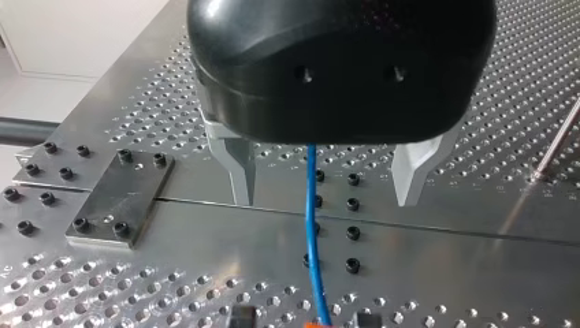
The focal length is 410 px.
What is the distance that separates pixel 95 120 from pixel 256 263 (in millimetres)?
235

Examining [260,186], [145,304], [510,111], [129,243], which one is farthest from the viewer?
[510,111]

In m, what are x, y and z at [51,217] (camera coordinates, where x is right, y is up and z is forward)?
(-0.186, -0.031, 0.319)

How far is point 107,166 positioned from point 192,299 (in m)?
0.160

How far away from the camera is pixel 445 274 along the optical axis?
29.5 centimetres

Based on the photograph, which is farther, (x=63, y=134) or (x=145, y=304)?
(x=63, y=134)

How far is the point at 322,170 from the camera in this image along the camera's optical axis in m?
0.371

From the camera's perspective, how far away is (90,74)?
167.0 centimetres

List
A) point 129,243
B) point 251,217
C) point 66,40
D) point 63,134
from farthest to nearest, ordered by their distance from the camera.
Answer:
1. point 66,40
2. point 63,134
3. point 251,217
4. point 129,243

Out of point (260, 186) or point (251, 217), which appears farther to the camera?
point (260, 186)

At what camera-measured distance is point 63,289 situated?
27.5 centimetres

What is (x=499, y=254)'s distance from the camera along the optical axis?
0.309 meters

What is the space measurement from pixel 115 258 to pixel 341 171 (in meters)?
0.195

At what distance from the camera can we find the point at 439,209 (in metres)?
0.341

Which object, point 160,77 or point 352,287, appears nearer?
point 352,287

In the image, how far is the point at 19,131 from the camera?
1.454 feet

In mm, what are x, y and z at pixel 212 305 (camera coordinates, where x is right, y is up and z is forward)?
(-53, -84, 271)

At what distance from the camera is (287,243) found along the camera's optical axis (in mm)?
309

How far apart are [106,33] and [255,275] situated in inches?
60.25

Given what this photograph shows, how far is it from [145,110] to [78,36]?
1373 mm

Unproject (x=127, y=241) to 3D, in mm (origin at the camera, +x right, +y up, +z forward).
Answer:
(-120, -46, 299)

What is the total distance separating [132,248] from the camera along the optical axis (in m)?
0.302

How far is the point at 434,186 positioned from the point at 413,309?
0.125 meters
